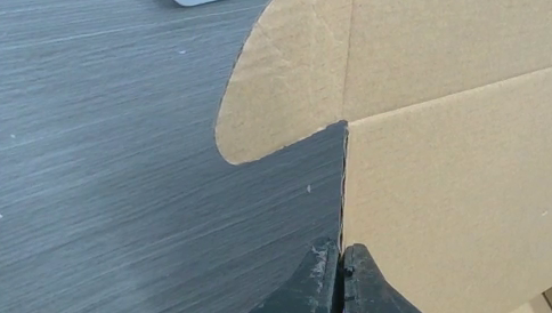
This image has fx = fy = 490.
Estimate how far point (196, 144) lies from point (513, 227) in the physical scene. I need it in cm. 22.7
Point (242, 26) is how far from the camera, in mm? 431
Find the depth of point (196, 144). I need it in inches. 14.7
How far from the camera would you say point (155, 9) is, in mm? 414
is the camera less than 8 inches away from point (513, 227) no
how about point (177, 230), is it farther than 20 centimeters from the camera yes
